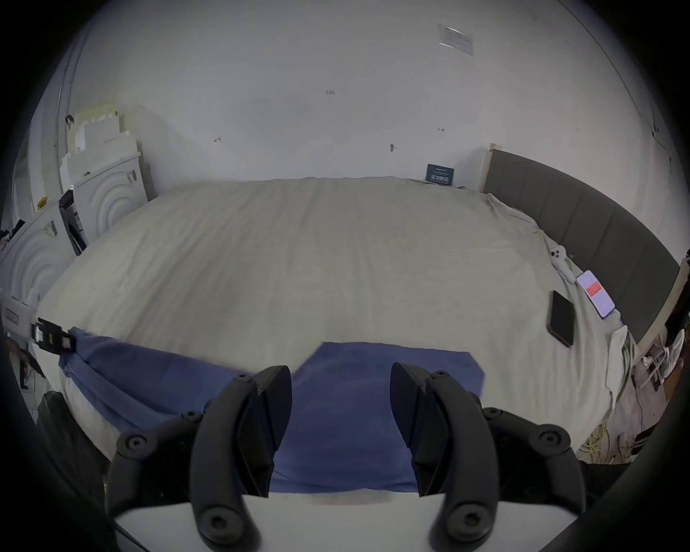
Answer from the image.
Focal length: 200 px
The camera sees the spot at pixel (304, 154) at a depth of 0.946 metres.
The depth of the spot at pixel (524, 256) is 0.429 metres.
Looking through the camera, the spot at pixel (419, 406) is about 0.077 metres away.
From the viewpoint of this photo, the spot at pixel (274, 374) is 0.097 metres away.
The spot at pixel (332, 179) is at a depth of 0.901 metres.
